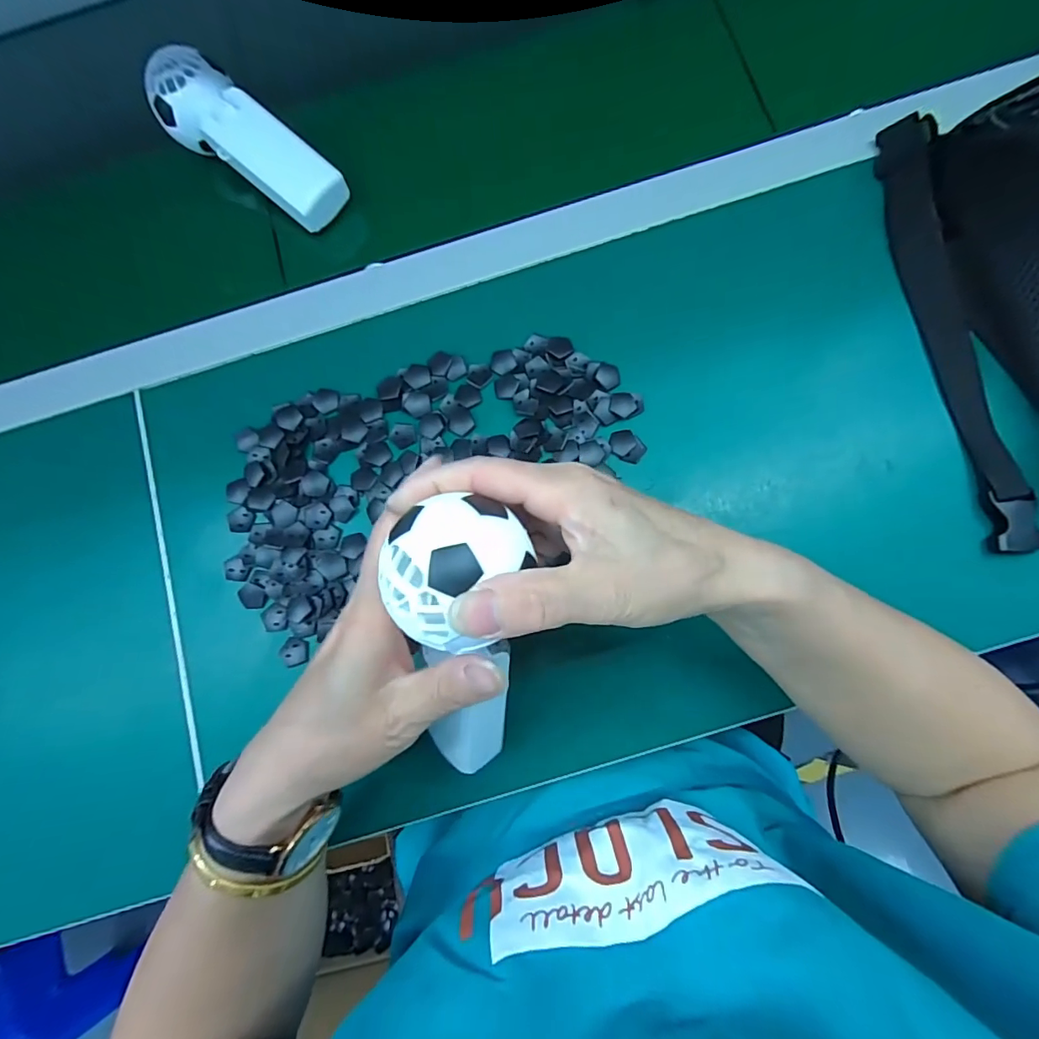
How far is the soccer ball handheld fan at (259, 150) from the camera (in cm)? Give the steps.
Edge pixels: (146, 62), (333, 220)
Actual size ≈ 18.5 cm
Size in the image = √((333 - 146)² + (220 - 62)²) = 245 px
Focal length ≈ 480 px
Depth = focal length × actual size / size in the image = 480 × 18.5 / 245 = 36.2 cm
